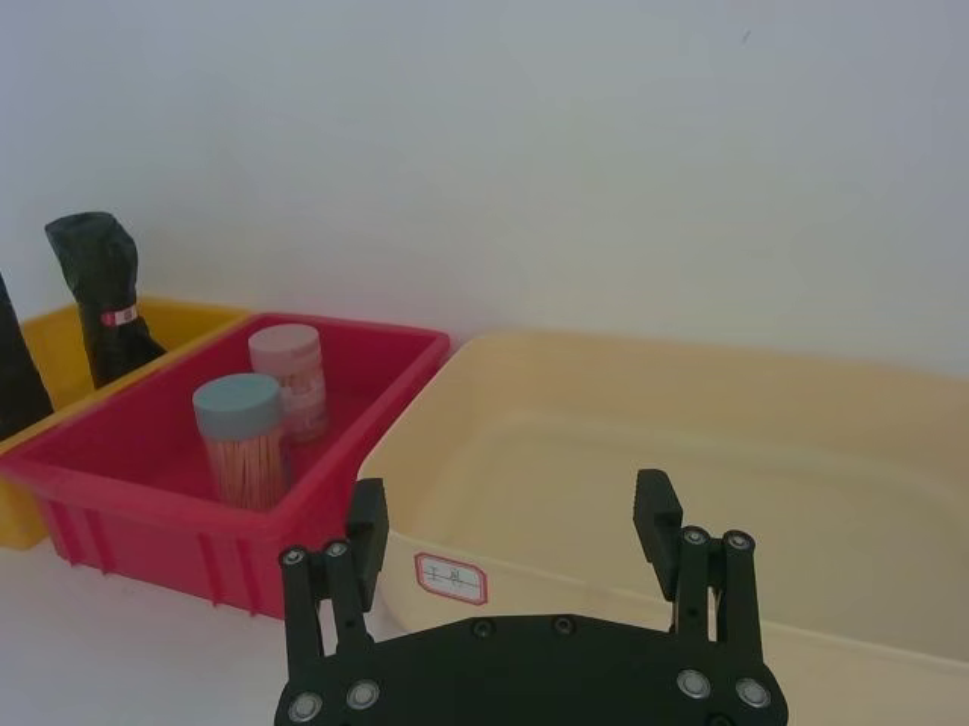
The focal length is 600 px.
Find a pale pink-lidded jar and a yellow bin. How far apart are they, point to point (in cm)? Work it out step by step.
Pale pink-lidded jar: pixel (283, 351), depth ≈ 41.1 cm
Yellow bin: pixel (183, 325), depth ≈ 52.6 cm
Offset across the image ≈ 13.1 cm
Depth offset = 52.6 - 41.1 = 11.5 cm
Distance = sqrt(offset across the image^2 + depth offset^2) = sqrt(13.1^2 + 11.5^2) = 17.4 cm
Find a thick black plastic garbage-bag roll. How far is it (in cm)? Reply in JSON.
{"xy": [96, 250], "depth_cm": 41.7}
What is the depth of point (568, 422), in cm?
46.5
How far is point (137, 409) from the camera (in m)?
0.39
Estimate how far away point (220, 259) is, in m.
0.52
